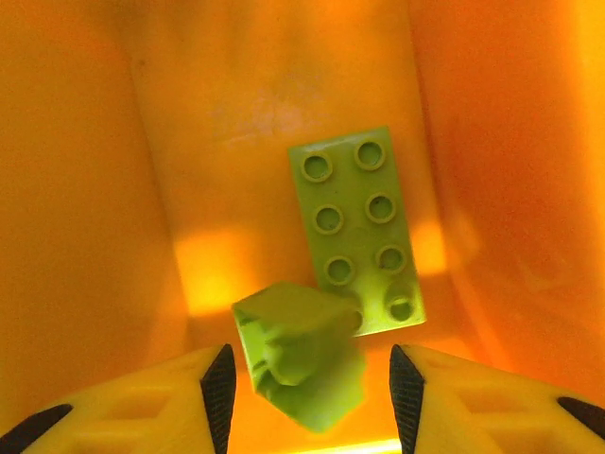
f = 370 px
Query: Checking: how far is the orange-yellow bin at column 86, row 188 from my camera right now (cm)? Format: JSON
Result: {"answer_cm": 9.5}
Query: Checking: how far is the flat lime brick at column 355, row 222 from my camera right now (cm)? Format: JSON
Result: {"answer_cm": 11.4}
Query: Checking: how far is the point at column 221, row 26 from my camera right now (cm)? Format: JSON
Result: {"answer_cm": 12.6}
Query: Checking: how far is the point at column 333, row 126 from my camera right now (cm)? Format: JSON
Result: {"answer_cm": 12.9}
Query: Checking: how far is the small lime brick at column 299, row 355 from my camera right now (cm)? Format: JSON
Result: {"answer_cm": 9.4}
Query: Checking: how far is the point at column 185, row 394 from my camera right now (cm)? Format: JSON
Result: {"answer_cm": 6.6}
